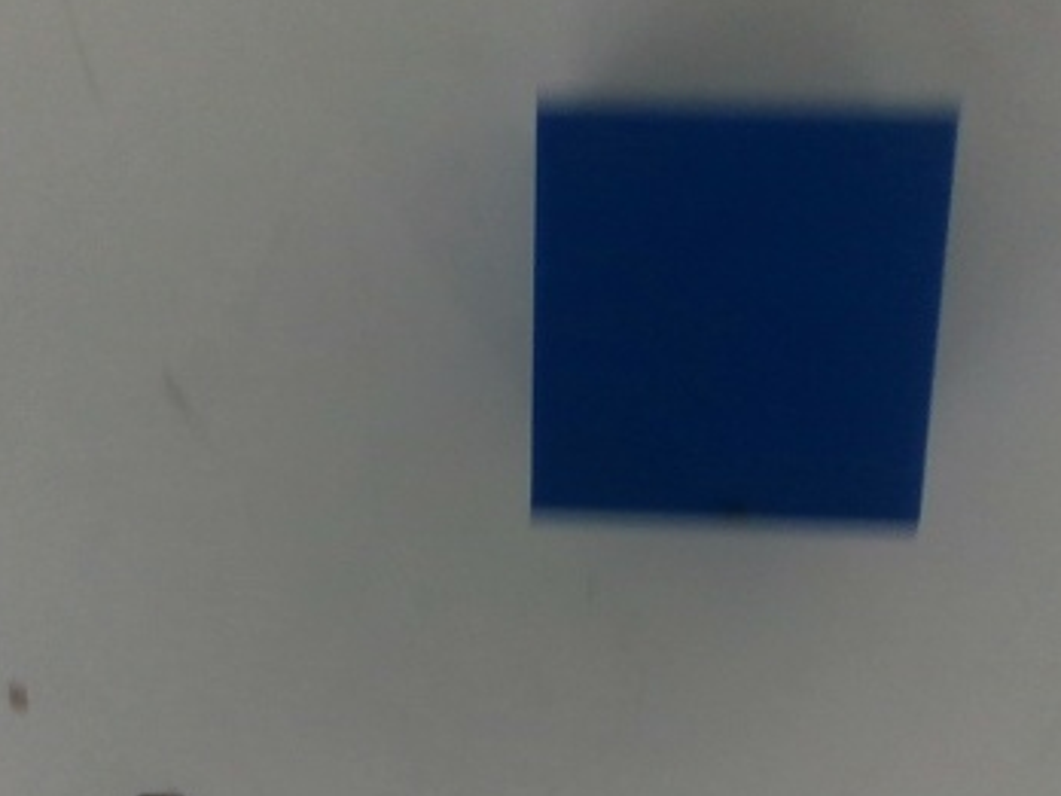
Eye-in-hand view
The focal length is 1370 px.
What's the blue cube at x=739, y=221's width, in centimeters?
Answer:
Approximately 5.0 centimeters
